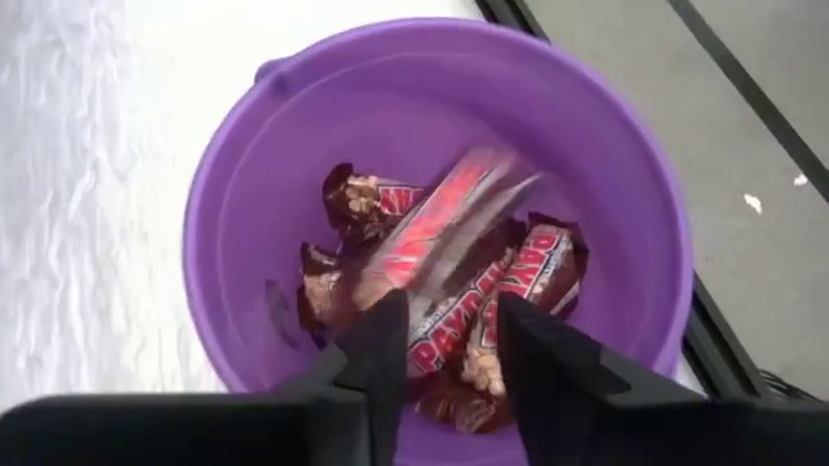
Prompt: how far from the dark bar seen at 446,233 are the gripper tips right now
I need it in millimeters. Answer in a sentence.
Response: I estimate 56 millimetres.

